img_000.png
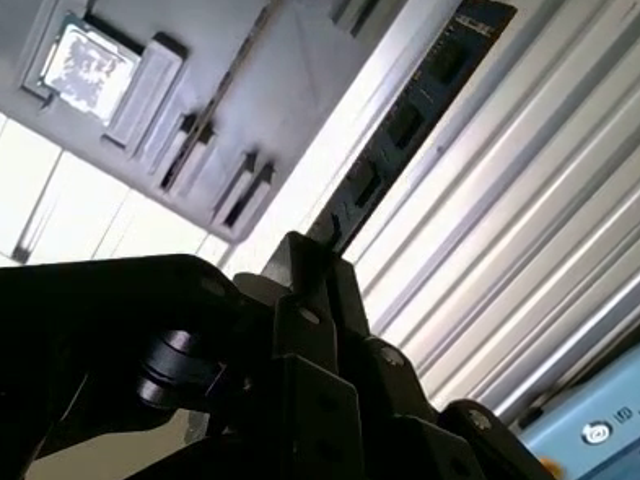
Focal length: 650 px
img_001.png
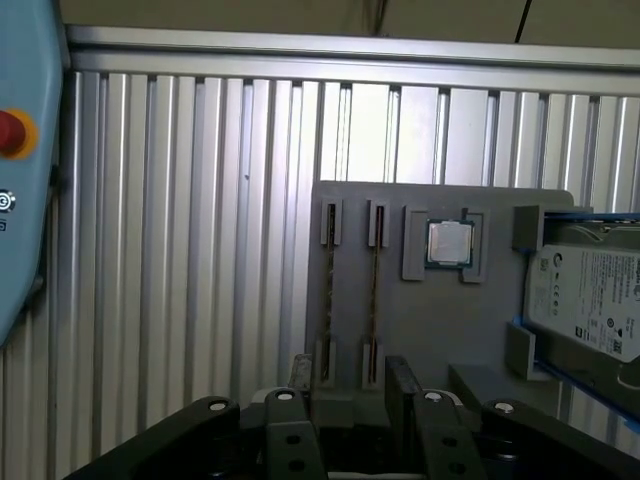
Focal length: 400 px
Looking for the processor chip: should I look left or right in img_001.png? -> right
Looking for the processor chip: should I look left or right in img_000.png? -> left
